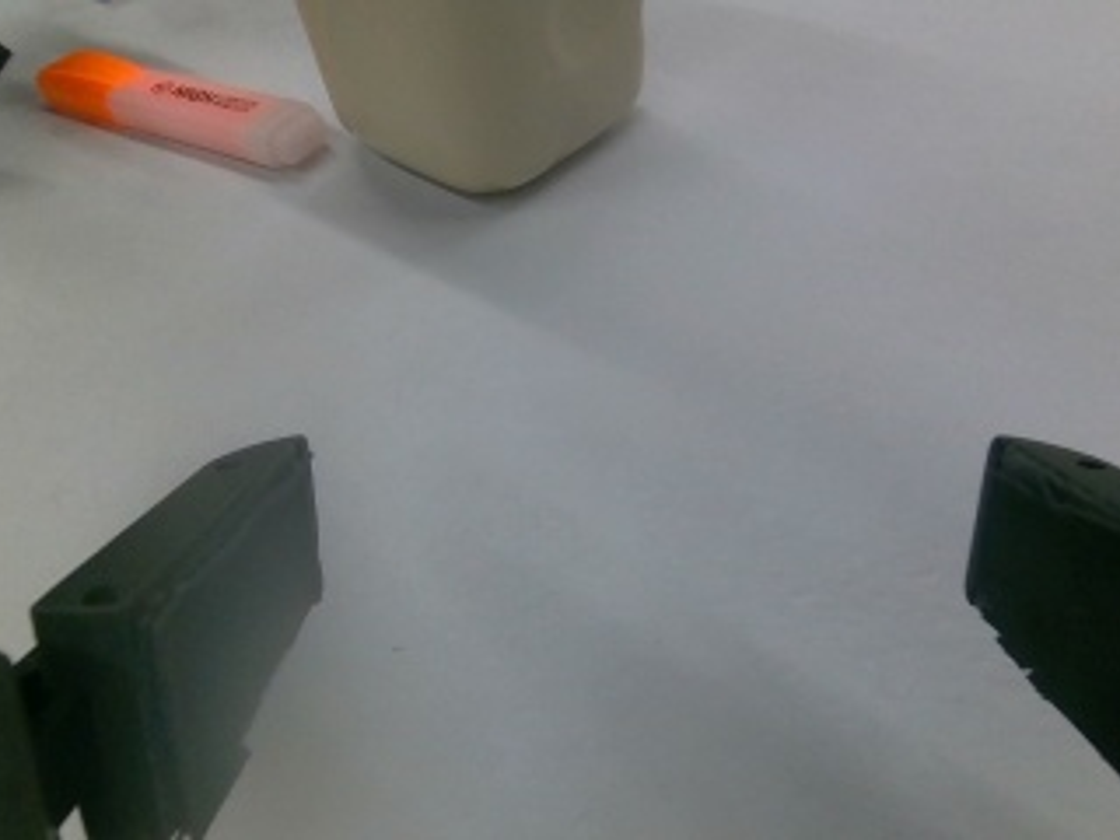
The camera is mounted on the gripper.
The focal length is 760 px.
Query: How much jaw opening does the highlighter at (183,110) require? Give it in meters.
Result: 0.022
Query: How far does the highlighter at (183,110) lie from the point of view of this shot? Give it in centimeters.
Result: 24.7
